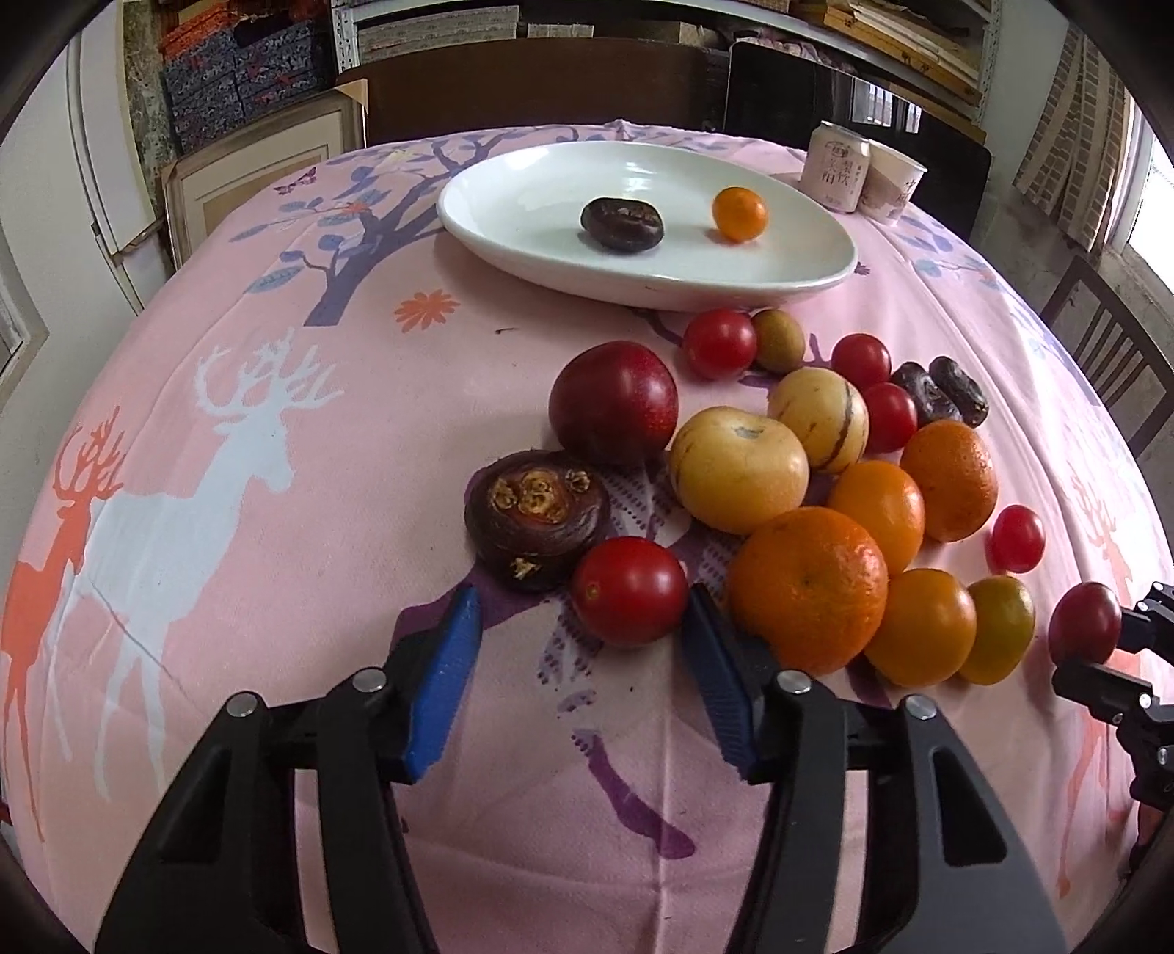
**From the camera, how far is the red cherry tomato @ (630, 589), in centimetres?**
10.3 centimetres

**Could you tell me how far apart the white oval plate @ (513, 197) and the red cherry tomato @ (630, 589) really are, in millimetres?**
277 millimetres

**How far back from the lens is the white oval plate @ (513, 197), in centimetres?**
26.2 centimetres

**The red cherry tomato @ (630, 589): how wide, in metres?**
0.029 metres

